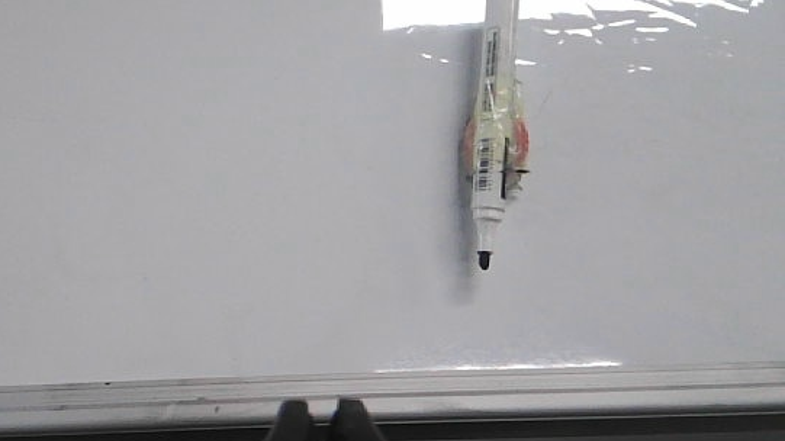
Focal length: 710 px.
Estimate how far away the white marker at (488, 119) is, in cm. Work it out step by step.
Physical span: about 1.8 cm
Opposite edges: (473, 119), (512, 121)
Span in pixels = sqrt((512 - 473)^2 + (121 - 119)^2) = 39 px
Depth = focal length * physical span / span in pixels = 710 * 1.8 / 39 = 32.8 cm
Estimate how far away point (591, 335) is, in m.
0.317
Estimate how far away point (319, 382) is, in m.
0.311
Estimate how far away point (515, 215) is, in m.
0.329
